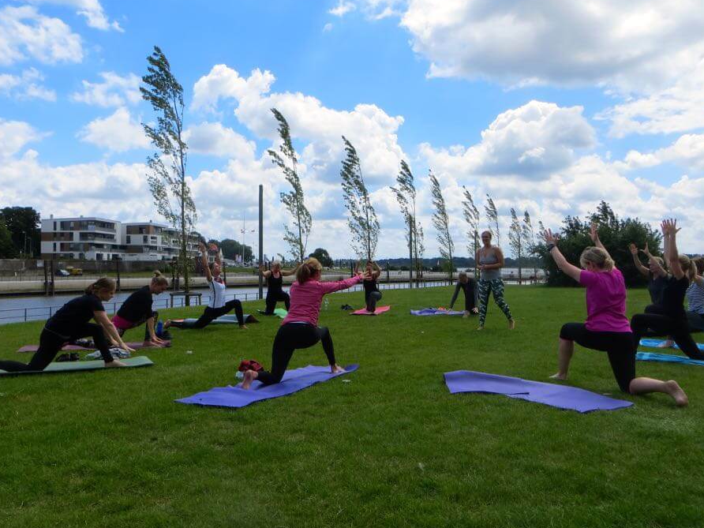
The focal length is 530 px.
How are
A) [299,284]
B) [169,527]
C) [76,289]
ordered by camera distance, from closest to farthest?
[169,527] → [299,284] → [76,289]

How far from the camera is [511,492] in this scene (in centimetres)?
376

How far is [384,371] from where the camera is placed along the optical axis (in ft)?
25.6

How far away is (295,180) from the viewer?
30.1 m

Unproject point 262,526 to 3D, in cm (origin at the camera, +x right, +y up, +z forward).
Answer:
(-57, -168, 342)

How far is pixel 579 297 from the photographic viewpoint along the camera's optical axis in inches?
1029

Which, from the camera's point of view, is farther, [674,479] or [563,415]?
[563,415]

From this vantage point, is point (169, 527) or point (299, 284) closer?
point (169, 527)

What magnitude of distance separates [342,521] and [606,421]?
10.3ft

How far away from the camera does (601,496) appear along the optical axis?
373cm

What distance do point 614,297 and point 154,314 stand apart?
8.89 meters

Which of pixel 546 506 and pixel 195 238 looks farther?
pixel 195 238

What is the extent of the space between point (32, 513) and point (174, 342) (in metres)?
8.11

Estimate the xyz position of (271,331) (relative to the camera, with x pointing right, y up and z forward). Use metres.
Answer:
(-1.95, -1.65, 12.93)

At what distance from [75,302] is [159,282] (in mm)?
2865

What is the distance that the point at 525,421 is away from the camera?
5.25 m

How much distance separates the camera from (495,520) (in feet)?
11.1

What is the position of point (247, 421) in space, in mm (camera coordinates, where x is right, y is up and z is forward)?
(-1077, -1625, 5474)

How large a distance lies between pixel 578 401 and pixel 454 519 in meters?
3.18

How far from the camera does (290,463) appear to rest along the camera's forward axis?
4346 millimetres

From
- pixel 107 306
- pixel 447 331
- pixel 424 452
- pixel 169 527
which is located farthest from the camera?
pixel 107 306

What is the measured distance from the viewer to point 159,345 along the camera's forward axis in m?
10.9

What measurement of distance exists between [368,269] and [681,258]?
4.99 metres
